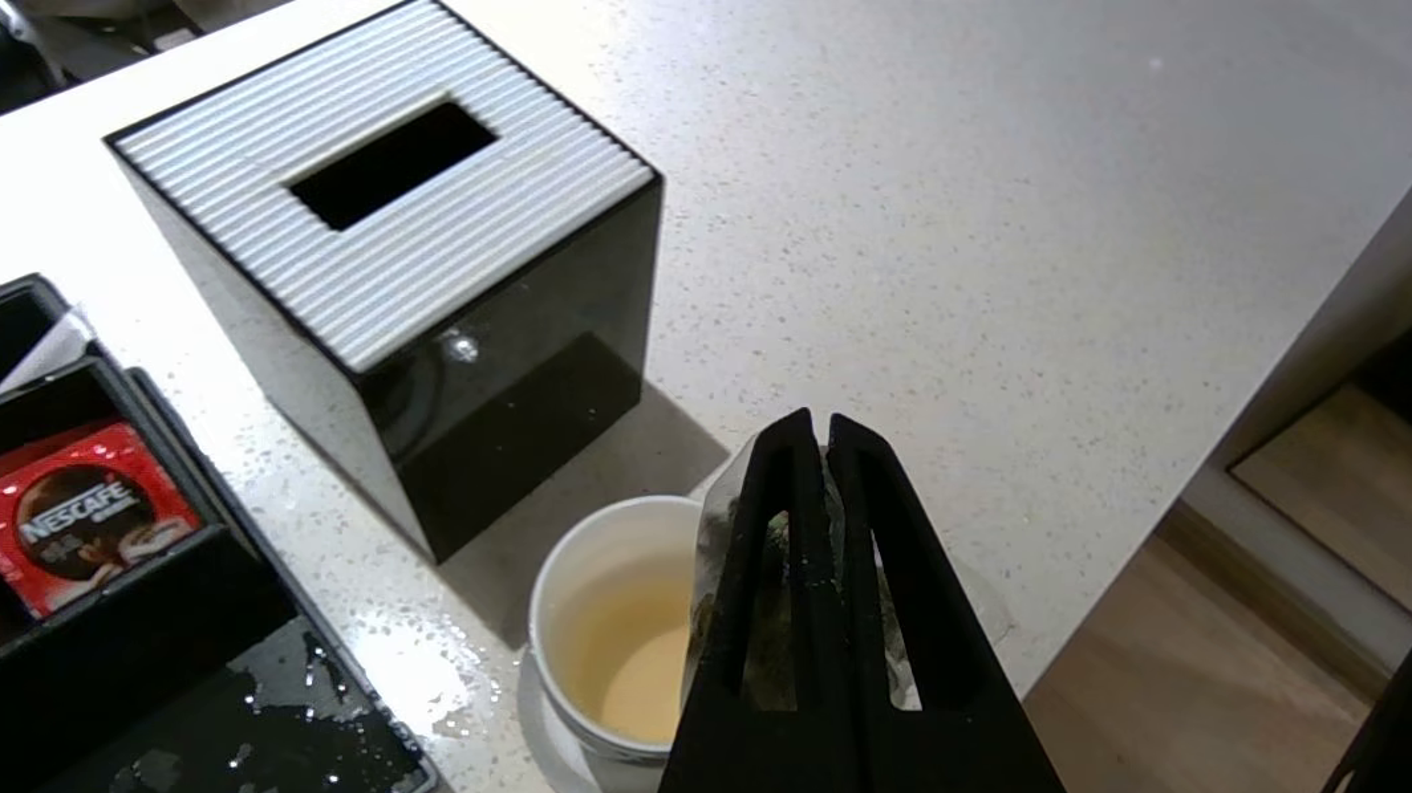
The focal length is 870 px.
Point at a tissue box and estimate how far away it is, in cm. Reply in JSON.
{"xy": [406, 214], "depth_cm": 28.6}
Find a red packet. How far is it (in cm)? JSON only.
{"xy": [64, 519], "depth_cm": 32.3}
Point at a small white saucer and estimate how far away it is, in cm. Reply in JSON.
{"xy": [607, 787], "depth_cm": 35.1}
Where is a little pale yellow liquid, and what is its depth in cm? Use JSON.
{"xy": [631, 614], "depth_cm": 35.0}
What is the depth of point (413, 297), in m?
0.271
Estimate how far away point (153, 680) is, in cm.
33.7
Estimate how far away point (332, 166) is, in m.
0.296
